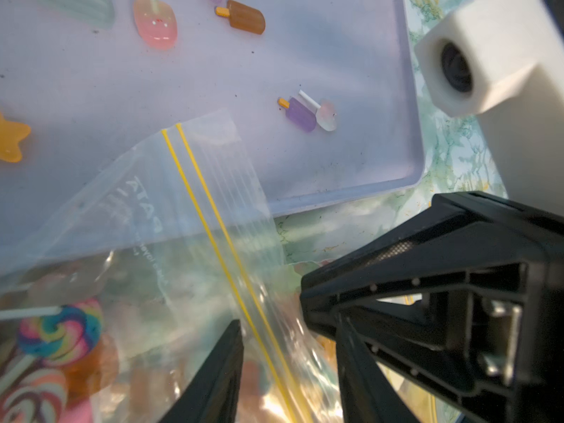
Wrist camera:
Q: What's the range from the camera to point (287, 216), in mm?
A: 178 millimetres
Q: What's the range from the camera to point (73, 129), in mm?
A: 110 millimetres
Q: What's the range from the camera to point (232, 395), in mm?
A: 86 millimetres
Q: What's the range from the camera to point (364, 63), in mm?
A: 228 millimetres
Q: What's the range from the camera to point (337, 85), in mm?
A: 206 millimetres
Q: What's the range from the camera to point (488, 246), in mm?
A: 79 millimetres
